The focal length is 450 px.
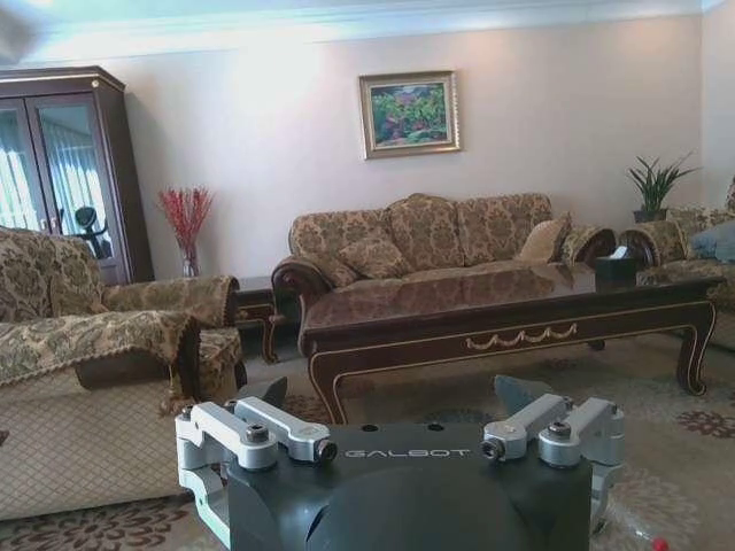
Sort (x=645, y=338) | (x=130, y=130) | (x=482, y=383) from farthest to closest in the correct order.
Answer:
(x=130, y=130)
(x=645, y=338)
(x=482, y=383)

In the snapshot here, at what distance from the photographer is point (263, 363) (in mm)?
2985

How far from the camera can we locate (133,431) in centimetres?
142.7

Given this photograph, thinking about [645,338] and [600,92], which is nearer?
[645,338]

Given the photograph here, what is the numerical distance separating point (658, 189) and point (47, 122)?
4.554 metres

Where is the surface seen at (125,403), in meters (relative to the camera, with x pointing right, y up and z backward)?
(-0.761, -0.379, -1.402)

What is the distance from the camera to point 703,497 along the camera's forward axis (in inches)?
50.26

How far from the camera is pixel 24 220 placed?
3.034 meters

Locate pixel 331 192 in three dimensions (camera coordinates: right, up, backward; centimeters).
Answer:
(-31.0, 72.7, -366.3)

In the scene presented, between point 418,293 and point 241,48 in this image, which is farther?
point 241,48

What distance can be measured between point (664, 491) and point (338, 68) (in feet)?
11.101

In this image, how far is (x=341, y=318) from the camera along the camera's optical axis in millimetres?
1768

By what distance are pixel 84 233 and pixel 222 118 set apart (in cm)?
130.7

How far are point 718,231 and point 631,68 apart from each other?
6.998 feet

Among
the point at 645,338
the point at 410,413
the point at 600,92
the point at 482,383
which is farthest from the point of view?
the point at 600,92

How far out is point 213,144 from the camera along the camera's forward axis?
3511 mm

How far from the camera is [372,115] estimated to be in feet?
11.827

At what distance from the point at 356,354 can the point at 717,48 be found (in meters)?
4.151

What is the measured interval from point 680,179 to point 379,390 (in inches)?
135.87

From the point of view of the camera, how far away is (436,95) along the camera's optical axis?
142.90 inches

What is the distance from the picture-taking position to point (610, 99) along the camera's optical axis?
3.793 m

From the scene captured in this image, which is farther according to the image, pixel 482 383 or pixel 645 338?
pixel 645 338

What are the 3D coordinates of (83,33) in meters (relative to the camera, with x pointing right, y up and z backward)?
(-2.115, 1.836, -3.312)
